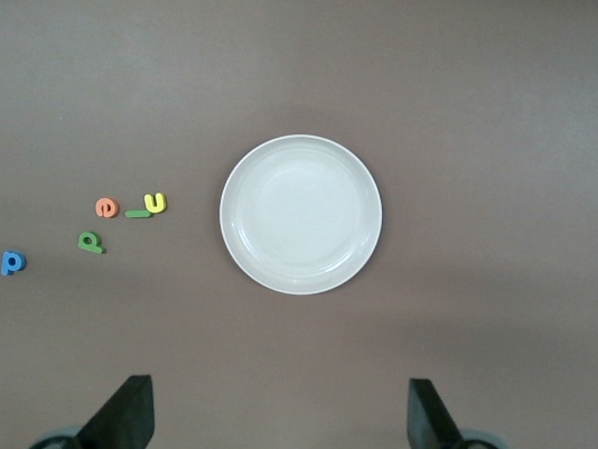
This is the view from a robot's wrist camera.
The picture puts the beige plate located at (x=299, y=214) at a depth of 555mm.
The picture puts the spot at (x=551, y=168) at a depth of 532mm.
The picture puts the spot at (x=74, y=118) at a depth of 553mm.
